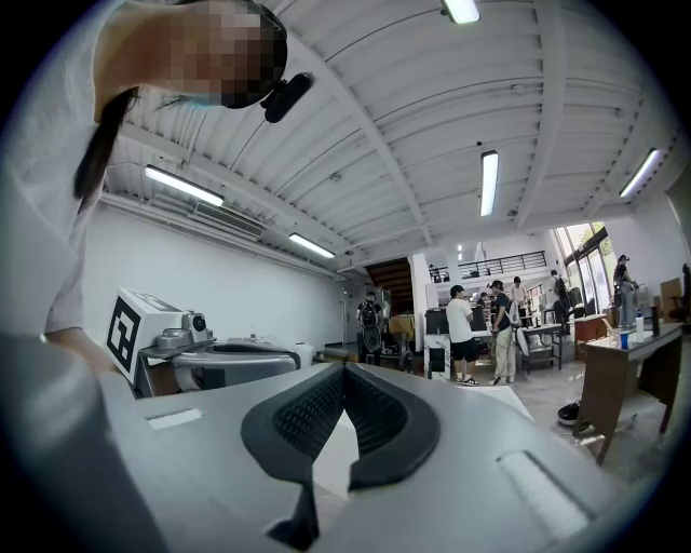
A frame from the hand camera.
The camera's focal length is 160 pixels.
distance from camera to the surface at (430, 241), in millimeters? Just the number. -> 3096
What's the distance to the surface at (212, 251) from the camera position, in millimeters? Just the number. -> 2665
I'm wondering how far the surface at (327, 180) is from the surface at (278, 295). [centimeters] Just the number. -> 277.9
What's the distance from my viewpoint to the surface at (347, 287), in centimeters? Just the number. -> 543.2
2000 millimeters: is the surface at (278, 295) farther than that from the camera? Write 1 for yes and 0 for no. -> 1
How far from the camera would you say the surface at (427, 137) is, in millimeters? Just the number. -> 1293
